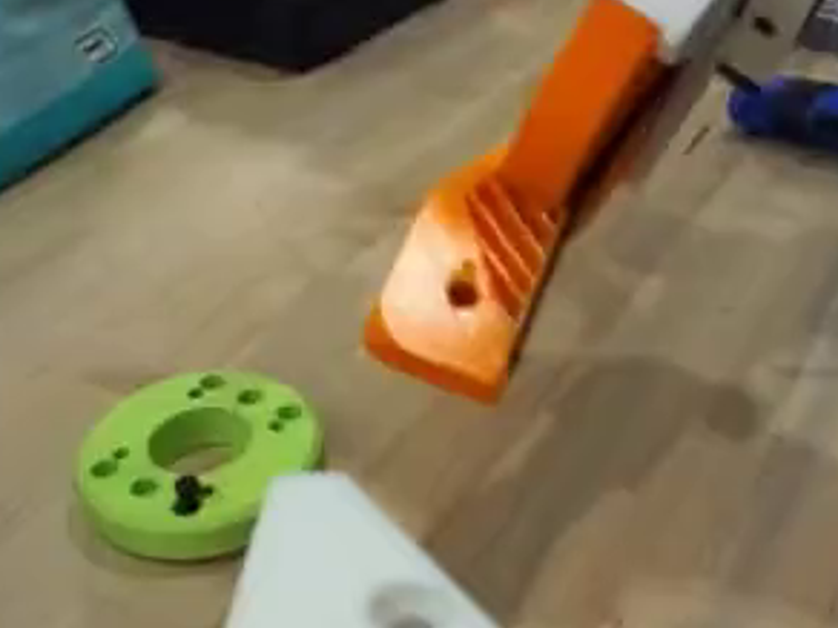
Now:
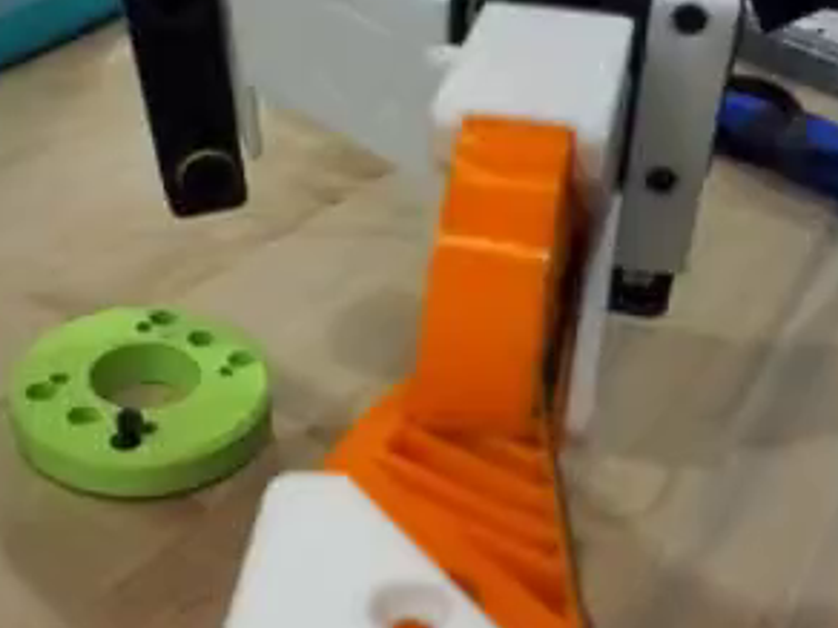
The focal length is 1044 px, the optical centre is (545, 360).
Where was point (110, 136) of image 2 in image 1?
[152, 210]
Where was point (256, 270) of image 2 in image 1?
[300, 322]
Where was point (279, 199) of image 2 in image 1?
[317, 247]
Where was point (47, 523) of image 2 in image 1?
[123, 594]
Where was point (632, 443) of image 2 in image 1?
[680, 449]
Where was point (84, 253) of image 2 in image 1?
[137, 328]
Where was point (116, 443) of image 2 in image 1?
[177, 509]
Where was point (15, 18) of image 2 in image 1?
[53, 111]
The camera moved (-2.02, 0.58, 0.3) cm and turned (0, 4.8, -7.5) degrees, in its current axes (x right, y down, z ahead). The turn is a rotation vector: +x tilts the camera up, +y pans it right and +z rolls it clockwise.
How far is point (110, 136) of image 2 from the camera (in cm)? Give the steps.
Same point in image 1: (152, 210)
Lens distortion: small
Without the rotation = (152, 210) rotated by (0, -4.8, 7.5) degrees = (73, 147)
Disparity in x = 73 - 110 = -37 px
Pixels from centre = 73 - 545 = -472 px
Depth = (focal length · move right - pixels from centre · move ahead) / disparity = (1044 · (-2.02) - (-472) · 0.3) / (-37) = (-2108.88 - (-141.6)) / (-37) = -1967.28 / (-37) = 53.2 cm
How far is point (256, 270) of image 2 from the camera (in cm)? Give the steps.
Same point in image 1: (300, 322)
Lens distortion: small
Without the rotation = (300, 322) rotated by (0, -4.8, 7.5) degrees = (213, 283)
Disparity in x = 213 - 256 = -43 px
Pixels from centre = 213 - 545 = -332 px
Depth = (focal length · move right - pixels from centre · move ahead) / disparity = (1044 · (-2.02) - (-332) · 0.3) / (-43) = (-2108.88 - (-99.6)) / (-43) = -2009.28 / (-43) = 46.7 cm
